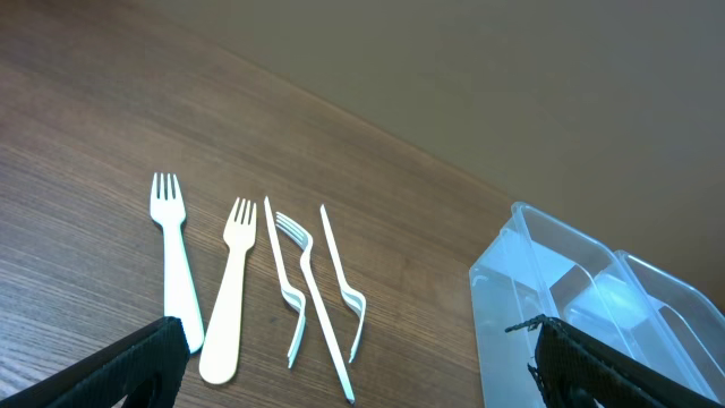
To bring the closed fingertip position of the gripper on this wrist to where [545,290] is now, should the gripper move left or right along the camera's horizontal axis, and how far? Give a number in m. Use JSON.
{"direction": "right", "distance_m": 0.135}

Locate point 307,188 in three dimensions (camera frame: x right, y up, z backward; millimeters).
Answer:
(-62, 18, -407)

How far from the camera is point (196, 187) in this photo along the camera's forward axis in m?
0.334

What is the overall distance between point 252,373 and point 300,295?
0.069 m

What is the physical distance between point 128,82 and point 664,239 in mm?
853

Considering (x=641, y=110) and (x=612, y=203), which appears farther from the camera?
(x=612, y=203)

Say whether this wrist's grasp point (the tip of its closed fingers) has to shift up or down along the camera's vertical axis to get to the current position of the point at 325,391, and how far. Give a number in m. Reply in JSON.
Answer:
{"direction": "down", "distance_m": 0.093}

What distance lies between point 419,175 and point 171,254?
372mm

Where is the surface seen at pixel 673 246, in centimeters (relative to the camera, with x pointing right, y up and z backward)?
(55.5, -7.4, -65.2)

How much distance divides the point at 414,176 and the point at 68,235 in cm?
40.8

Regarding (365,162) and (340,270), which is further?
(365,162)

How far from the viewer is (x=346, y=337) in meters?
0.289

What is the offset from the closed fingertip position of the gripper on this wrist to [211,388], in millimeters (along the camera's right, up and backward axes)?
(-91, -77, -124)

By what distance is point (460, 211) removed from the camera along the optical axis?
529 mm

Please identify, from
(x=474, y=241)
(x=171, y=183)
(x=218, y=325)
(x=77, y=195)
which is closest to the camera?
(x=218, y=325)

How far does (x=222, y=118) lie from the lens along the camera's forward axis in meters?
0.433

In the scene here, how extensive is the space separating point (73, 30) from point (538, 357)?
0.567 metres

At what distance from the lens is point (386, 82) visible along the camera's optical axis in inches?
22.23

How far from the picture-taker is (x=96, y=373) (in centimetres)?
6.5

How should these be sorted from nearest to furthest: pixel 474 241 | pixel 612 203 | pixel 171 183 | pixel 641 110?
pixel 171 183, pixel 474 241, pixel 641 110, pixel 612 203

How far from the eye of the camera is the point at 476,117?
575 millimetres

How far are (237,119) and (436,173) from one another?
308 millimetres

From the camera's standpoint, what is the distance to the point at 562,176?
1.994 feet

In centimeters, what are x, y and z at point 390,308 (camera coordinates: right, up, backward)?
(2.4, -9.3, -33.1)

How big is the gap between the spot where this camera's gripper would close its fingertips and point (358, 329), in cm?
21.5

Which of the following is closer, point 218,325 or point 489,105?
point 218,325

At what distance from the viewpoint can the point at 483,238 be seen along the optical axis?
0.499 m
